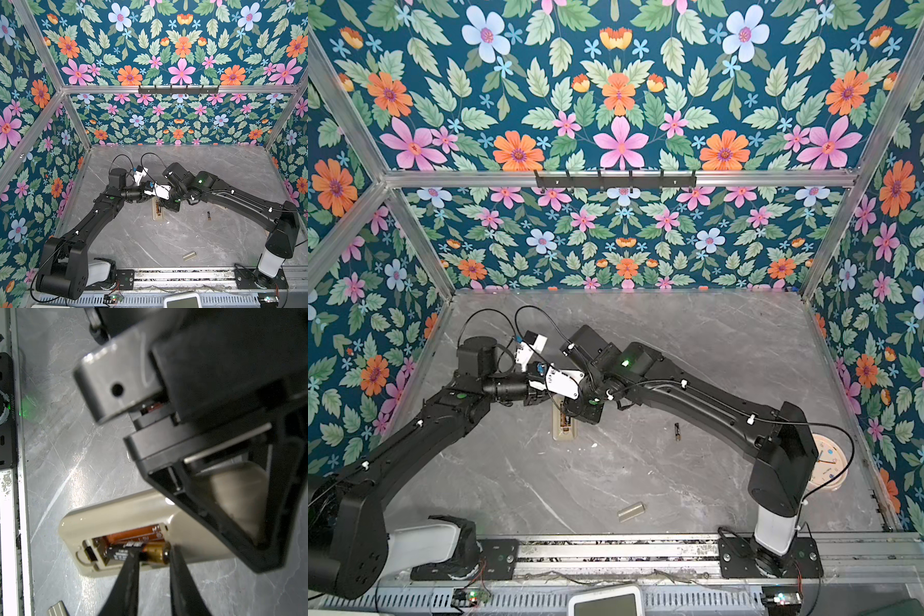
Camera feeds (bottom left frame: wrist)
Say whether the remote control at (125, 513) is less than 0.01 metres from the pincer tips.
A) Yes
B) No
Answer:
B
